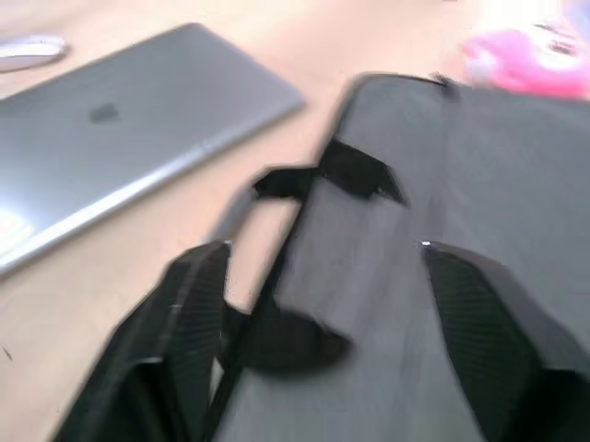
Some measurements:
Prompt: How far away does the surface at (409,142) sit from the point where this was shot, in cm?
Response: about 26.4 cm

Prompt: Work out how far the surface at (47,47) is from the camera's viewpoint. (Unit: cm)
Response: about 45.2 cm

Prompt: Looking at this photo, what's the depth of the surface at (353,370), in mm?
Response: about 166 mm

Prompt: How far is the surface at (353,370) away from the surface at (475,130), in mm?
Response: about 206 mm

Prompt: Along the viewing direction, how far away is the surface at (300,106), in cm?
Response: about 33.5 cm

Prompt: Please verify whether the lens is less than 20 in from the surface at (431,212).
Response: yep

